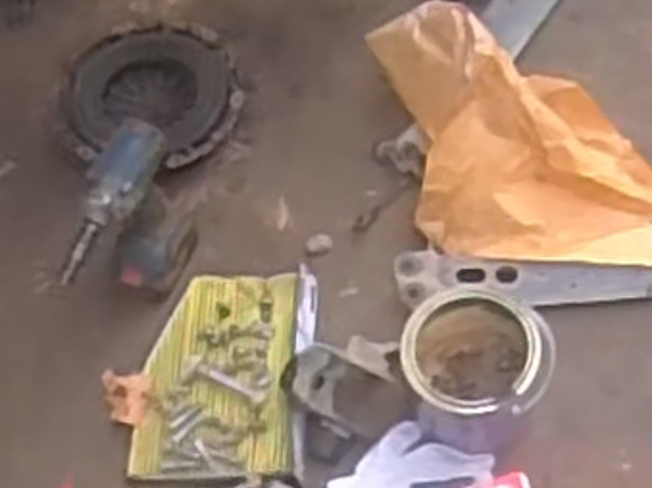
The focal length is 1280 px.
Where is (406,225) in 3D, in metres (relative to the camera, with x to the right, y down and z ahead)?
(0.099, -0.022, 1.550)

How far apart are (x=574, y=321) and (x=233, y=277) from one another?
16.37 inches

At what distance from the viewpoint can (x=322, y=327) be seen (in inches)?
61.44

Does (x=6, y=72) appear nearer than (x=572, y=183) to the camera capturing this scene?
No

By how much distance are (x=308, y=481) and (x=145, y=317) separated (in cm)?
28.9

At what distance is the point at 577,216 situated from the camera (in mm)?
1482

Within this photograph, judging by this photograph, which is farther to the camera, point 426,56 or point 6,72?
point 6,72

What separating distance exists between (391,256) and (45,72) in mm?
594

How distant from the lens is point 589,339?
1502 mm

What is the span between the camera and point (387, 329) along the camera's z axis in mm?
1530

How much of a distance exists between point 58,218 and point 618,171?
71.5 cm

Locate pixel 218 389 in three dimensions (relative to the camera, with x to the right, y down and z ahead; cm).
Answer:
(-12.3, 16.8, 149.1)

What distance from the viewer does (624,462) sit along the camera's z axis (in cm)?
140.6

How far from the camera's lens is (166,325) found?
1.55 meters

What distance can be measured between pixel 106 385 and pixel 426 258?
1.334 feet

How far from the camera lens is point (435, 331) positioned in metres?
1.46

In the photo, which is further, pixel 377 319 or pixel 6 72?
pixel 6 72

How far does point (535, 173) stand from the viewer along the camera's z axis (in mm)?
1486

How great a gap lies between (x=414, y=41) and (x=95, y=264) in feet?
1.54

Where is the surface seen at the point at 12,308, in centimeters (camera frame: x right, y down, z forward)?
(-37.9, 7.9, 159.0)

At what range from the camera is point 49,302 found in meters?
1.59
